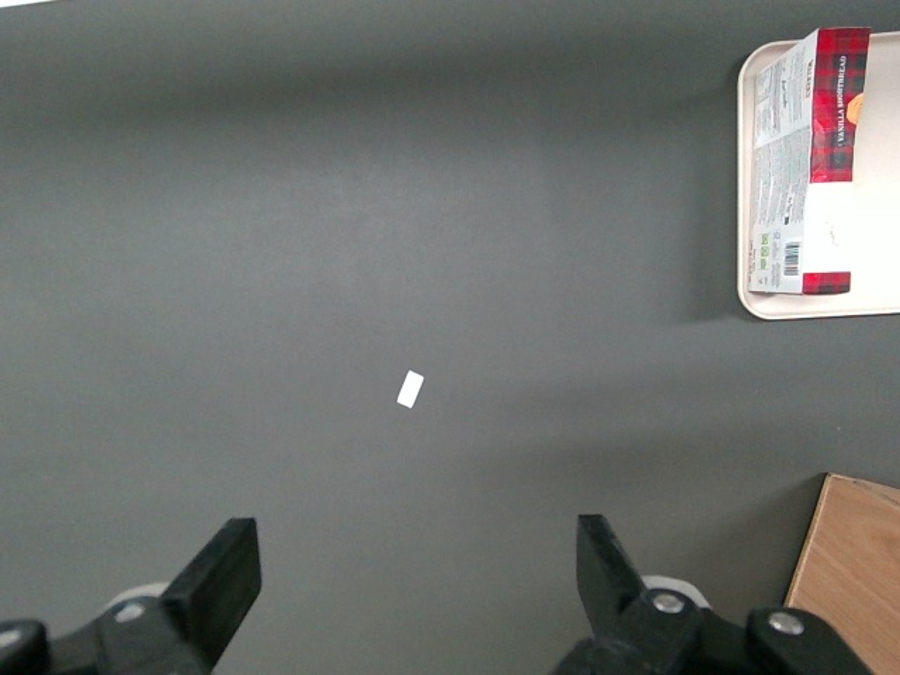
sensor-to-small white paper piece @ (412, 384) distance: 566 millimeters
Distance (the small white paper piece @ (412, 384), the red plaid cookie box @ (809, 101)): 419 millimeters
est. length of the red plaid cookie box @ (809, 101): 199 millimeters
